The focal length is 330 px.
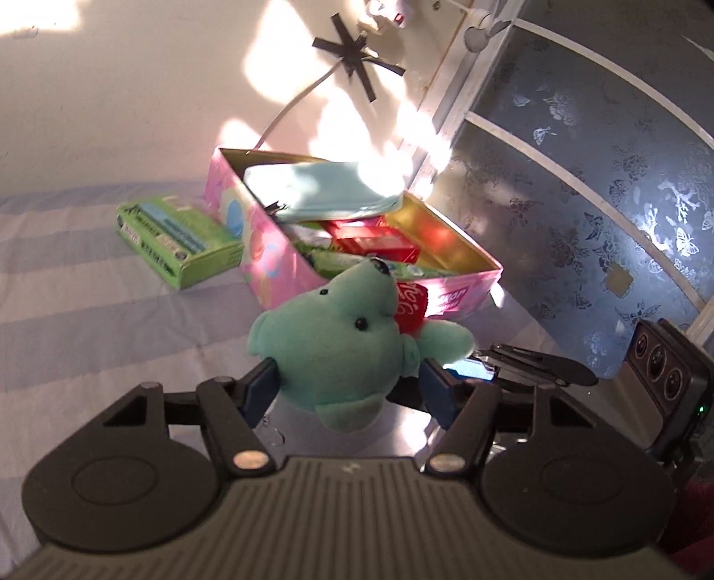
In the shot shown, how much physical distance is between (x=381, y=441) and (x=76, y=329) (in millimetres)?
243

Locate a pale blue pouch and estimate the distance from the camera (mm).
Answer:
[321,190], 417 mm

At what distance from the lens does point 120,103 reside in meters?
0.299

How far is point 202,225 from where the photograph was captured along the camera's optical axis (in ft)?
0.994

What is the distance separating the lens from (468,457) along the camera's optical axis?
0.200 feet

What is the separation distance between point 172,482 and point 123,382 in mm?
173

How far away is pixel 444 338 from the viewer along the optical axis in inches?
6.72

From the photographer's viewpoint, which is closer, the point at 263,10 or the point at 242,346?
the point at 242,346

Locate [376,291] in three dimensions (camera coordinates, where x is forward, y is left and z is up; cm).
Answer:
(13.9, -1.1, -0.1)

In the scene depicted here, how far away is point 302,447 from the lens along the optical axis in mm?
201

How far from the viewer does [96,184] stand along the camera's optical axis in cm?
33.9

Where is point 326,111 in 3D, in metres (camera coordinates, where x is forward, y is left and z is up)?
(0.536, 0.040, 0.316)

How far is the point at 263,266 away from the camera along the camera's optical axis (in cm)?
28.2

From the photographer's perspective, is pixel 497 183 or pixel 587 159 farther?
pixel 497 183

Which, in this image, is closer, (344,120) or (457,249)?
(457,249)

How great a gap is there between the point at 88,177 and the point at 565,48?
89.5 cm

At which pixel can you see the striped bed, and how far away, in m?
[89, 321], 0.195 m

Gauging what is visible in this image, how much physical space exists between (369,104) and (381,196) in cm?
27.8

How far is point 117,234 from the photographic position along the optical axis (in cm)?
28.3
